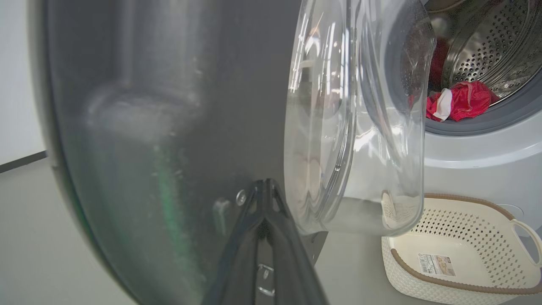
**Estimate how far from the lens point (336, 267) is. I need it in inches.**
20.0 inches

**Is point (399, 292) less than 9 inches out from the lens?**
no

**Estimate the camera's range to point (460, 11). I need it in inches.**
20.6 inches

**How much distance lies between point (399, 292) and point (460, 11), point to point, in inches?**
28.6 inches

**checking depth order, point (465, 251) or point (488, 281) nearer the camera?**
point (488, 281)

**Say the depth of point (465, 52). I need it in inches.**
22.3 inches

